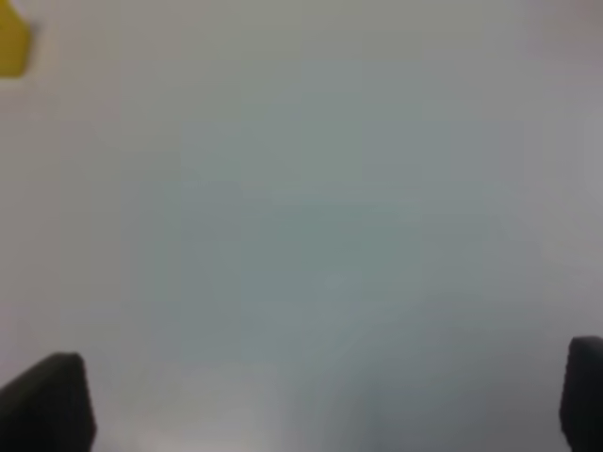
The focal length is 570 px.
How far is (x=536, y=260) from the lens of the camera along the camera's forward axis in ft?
1.049

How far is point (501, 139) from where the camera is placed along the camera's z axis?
1.128ft

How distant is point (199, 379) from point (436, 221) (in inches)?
6.32

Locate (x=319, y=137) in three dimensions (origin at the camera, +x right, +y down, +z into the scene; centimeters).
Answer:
(1.3, -5.7, 35.1)

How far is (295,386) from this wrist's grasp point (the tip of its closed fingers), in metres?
0.193

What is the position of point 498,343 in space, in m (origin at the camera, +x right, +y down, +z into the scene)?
(0.107, 0.061, 0.306)

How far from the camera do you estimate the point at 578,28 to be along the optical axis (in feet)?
1.195

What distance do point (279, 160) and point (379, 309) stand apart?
108mm

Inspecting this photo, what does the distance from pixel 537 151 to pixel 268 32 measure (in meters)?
0.185

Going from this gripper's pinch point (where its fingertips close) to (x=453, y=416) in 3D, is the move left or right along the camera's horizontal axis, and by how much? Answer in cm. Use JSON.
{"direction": "right", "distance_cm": 7.5}

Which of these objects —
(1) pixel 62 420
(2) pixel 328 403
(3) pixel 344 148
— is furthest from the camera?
(3) pixel 344 148

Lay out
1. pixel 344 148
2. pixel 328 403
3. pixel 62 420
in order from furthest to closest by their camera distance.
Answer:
pixel 344 148, pixel 328 403, pixel 62 420

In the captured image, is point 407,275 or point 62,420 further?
point 407,275

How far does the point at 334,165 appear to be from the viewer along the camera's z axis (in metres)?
0.345

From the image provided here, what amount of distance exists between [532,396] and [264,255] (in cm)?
16.1

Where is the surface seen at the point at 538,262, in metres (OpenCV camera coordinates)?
(0.133, 0.018, 0.319)

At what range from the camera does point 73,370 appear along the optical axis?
0.112m

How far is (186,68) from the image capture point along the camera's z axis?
1.219 feet

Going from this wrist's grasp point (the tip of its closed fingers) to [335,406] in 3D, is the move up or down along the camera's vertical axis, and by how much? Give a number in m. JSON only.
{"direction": "down", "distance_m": 0.062}

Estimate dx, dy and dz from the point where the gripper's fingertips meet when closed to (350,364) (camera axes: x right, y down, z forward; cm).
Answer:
(2.3, 4.2, 18.7)

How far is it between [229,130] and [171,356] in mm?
141

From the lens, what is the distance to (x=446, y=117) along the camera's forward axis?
35.0 cm

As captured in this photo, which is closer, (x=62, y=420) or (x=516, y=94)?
(x=62, y=420)

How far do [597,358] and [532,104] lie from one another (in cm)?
27.7

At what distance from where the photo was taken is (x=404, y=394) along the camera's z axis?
0.300 m

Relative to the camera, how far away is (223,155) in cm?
35.0
